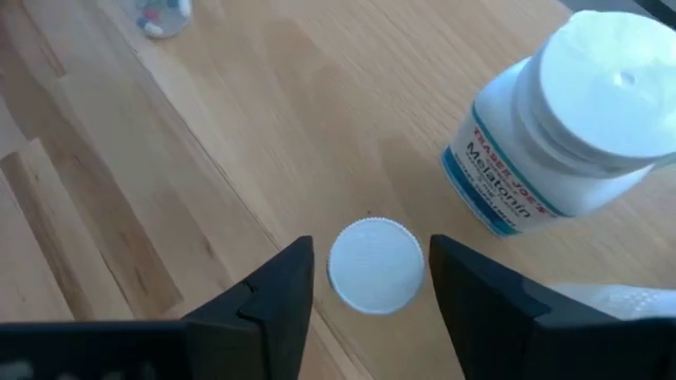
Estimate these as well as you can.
Can you estimate how wide the white cap at pixel column 376, row 259 actually is?
(a) 2 inches
(b) 1 inch
-> (b)
At what distance from the camera does the white-capped bottle at pixel column 566, row 133 appear?
(a) 3 inches
(b) 10 inches
(c) 6 inches
(d) 2 inches
-> (a)
Give the depth of the white cap at pixel column 376, row 259 relative to the camera.
(a) 4 inches
(b) 6 inches
-> (a)
Measure how far the white-capped bottle at pixel column 566, row 133 and the white cap at pixel column 376, row 259 are from each other. Round it.
-> 2 inches
